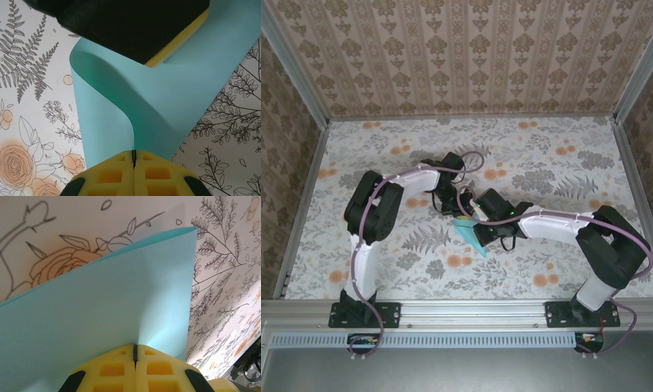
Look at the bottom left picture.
### The gripper should point straight at the sheet @ 102,306. How far must it move in each in-plane direction in mm? Leave out the unit. Count right and down as positive.
[-14, -39]

